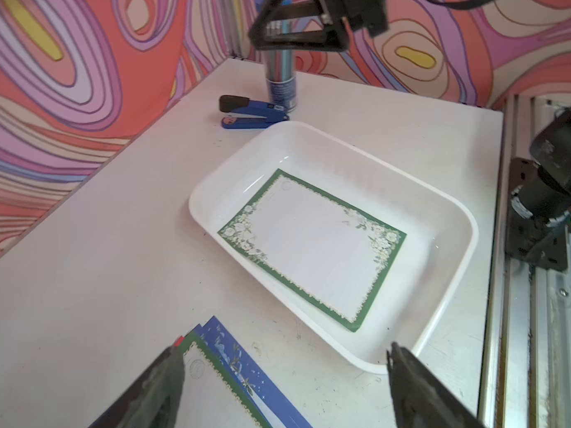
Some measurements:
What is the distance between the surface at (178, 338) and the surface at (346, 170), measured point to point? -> Approximately 345 millimetres
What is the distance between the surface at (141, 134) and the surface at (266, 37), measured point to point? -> Approximately 569 millimetres
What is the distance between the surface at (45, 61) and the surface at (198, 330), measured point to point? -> Approximately 508 millimetres
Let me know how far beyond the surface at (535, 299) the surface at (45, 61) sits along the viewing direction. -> Approximately 113 millimetres
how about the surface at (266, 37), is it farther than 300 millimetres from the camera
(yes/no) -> No
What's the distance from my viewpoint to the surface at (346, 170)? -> Approximately 471 millimetres
